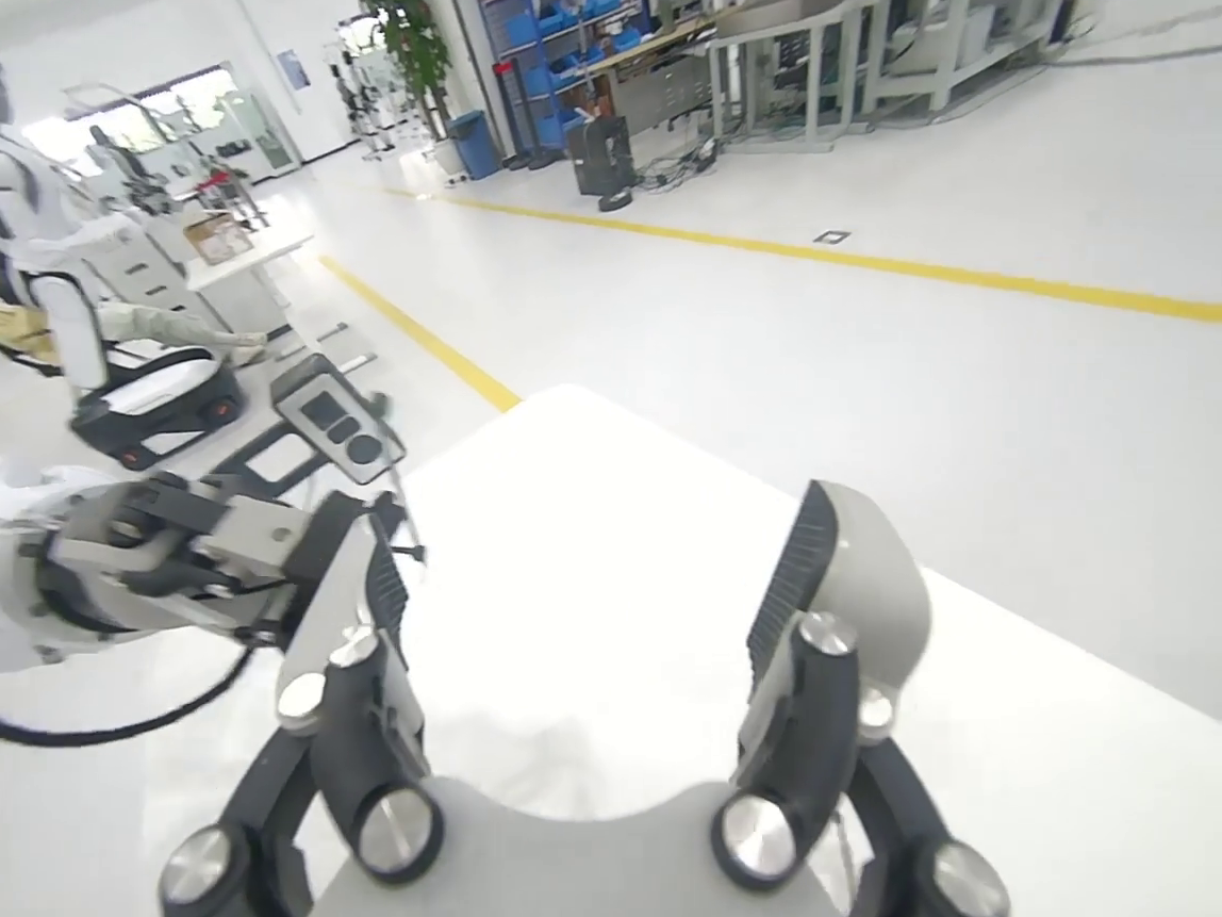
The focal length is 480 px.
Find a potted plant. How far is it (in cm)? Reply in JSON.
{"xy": [408, 36], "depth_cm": 427.5}
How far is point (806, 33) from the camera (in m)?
3.05
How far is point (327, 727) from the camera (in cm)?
7.3
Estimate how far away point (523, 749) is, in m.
0.35
